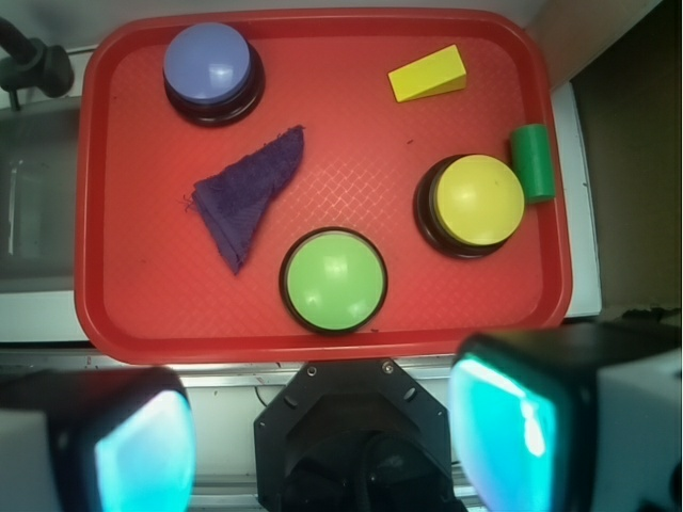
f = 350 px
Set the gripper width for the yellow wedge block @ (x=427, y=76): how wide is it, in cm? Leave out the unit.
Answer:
3.7
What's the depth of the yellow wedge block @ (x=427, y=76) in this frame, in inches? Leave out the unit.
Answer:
12.5
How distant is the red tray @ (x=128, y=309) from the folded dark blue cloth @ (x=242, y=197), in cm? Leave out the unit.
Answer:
14.5
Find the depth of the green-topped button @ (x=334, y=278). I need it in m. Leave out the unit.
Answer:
0.277
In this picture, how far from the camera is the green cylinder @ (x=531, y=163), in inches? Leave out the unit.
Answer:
12.1
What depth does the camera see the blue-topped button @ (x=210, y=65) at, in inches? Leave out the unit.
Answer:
11.7
